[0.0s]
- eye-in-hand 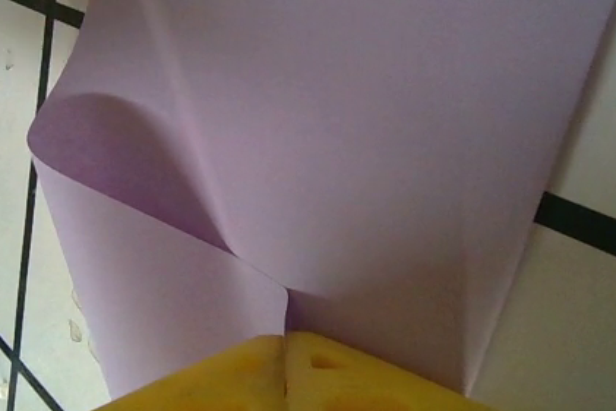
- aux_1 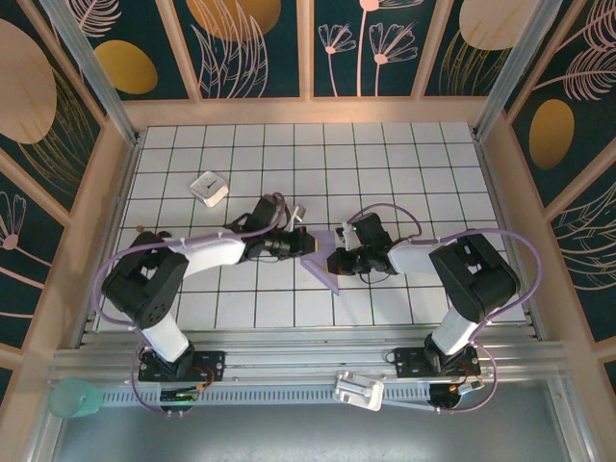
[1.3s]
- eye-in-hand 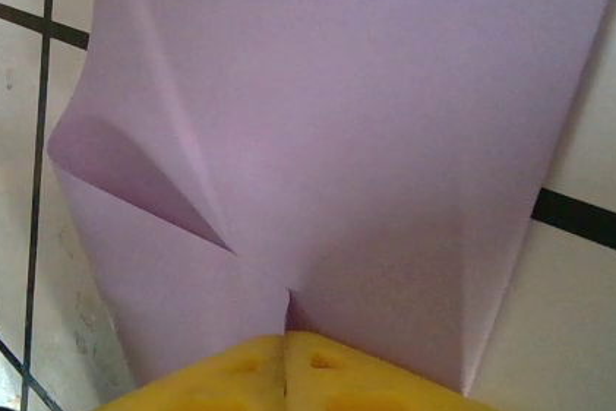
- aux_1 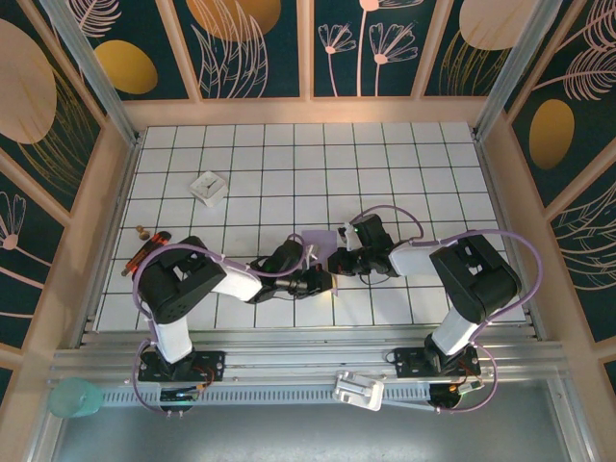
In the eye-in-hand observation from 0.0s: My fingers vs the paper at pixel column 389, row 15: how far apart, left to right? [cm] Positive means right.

1.4

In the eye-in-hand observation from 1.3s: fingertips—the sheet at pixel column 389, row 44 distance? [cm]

5.3

